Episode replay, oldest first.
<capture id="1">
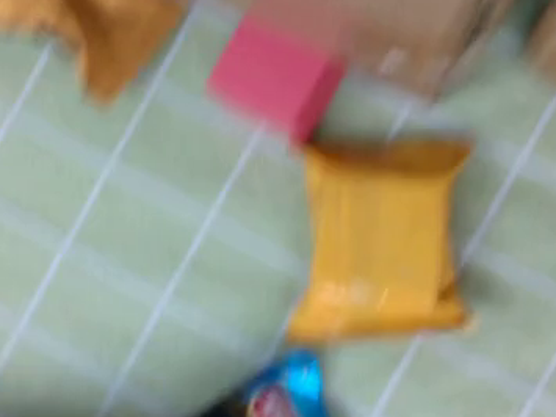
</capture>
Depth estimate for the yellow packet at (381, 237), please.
Roughly 0.35m.

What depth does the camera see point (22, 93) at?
About 0.40m.

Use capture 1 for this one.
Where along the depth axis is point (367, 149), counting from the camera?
The depth is 0.38m.

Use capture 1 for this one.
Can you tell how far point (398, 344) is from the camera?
The depth is 0.38m.

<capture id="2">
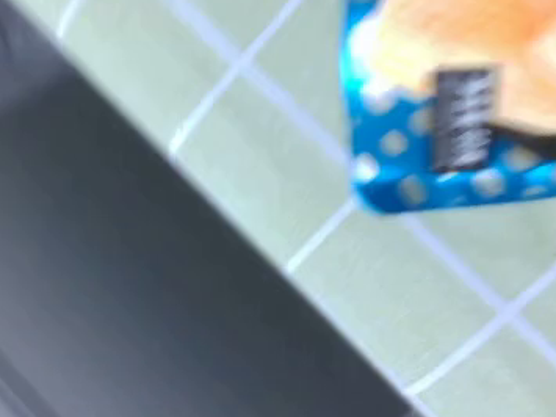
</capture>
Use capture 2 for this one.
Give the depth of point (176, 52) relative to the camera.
Somewhere near 0.27m.

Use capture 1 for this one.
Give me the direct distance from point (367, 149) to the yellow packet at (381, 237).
The distance is about 0.05m.

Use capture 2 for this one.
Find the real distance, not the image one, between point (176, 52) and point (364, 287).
About 0.08m apart.

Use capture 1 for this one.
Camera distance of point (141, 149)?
Point (141, 149) sits about 0.40m away.

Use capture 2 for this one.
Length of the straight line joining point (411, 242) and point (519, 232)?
About 0.03m.

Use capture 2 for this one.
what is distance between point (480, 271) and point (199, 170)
I get 0.08m.

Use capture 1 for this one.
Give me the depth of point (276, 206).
Roughly 0.39m.

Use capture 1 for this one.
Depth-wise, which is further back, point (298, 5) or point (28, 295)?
Point (28, 295) is further.

